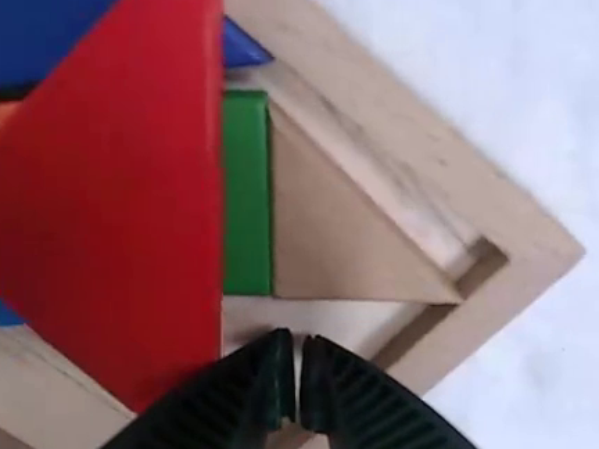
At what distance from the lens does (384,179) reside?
115 mm

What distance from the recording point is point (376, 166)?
11.4 cm

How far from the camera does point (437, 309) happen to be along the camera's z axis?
4.88 inches

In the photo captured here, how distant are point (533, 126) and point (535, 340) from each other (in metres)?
0.045

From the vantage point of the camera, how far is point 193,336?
116 mm

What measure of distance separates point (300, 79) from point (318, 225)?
0.084 feet

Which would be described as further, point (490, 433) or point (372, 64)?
point (490, 433)

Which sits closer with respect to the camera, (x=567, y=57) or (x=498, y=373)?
(x=567, y=57)

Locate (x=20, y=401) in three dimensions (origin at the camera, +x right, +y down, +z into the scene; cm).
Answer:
(-6.3, 4.0, 14.2)

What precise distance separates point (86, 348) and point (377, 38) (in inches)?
3.08

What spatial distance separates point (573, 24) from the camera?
0.341 ft

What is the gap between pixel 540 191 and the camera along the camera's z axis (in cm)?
11.5

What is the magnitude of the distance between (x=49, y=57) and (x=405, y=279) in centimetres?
7.3

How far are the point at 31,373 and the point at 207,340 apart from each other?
0.049 meters

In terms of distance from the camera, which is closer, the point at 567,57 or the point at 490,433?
the point at 567,57

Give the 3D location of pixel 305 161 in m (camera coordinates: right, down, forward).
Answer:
(0.001, -0.011, 0.109)

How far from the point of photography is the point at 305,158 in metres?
0.109

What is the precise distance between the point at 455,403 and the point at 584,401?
27 millimetres

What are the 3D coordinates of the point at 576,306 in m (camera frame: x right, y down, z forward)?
(0.055, 0.016, 0.124)

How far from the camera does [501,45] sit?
0.348 feet

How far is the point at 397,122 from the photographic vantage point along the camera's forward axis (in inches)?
4.24
